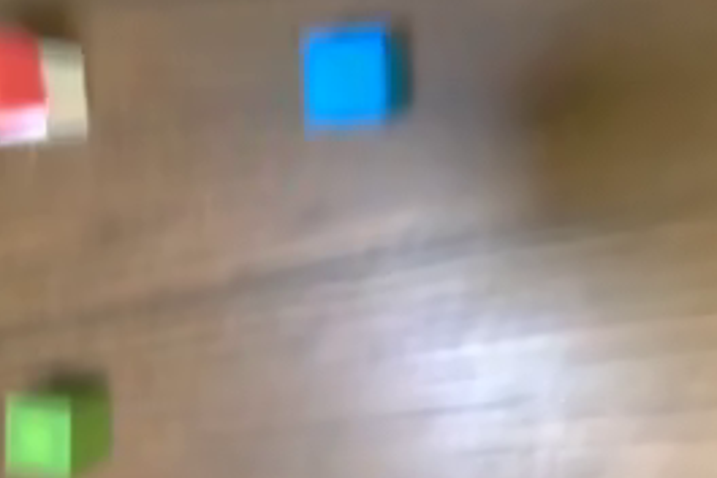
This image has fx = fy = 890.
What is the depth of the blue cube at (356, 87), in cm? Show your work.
Physical size ≈ 3.2 cm
Opposite edges: (353, 23), (358, 128)
Size in the image = √((358 − 353)² + (128 − 23)²) = 105 px
Distance = focal length × physical size ÷ size in the image = 890 × 3.2 ÷ 105 = 27.1 cm
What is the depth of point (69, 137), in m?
0.326
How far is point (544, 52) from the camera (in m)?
0.284
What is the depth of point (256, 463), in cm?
31.7
